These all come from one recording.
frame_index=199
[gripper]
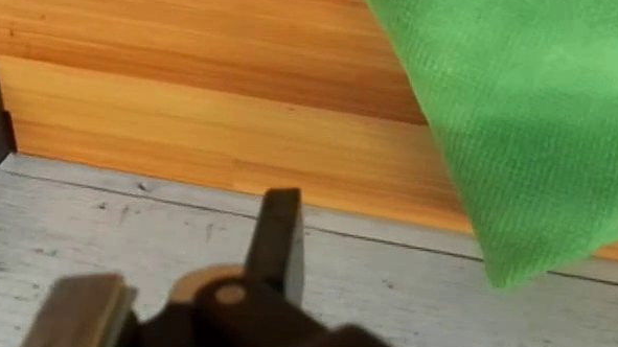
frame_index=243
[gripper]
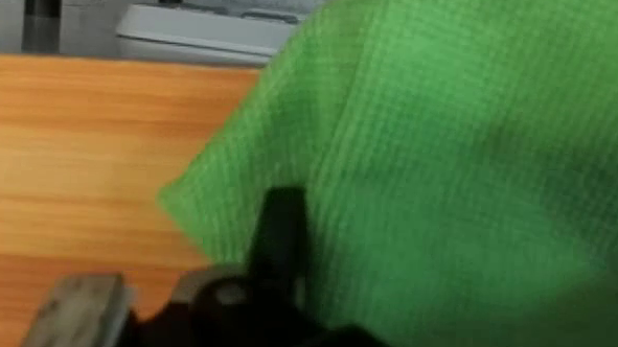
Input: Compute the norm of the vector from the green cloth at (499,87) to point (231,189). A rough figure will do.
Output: 58 millimeters
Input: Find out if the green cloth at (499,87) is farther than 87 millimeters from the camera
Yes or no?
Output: yes
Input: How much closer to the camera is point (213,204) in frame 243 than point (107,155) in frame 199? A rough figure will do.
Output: 183 millimeters
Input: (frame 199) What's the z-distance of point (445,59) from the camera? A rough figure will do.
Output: 248 millimeters
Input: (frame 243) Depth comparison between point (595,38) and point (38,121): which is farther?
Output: point (38,121)
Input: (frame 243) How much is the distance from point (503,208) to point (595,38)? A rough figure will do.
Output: 38 millimeters
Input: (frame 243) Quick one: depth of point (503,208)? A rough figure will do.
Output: 150 millimeters
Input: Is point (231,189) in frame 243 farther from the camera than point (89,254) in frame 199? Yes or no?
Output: no
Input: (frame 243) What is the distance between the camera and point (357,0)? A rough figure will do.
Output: 143 millimeters
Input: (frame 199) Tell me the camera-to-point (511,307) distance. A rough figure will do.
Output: 286 millimeters
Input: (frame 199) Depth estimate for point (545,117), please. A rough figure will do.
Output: 252 millimeters
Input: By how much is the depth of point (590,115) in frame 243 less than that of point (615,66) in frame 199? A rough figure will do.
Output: 100 millimeters
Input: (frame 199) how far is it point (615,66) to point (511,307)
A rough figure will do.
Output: 100 millimeters
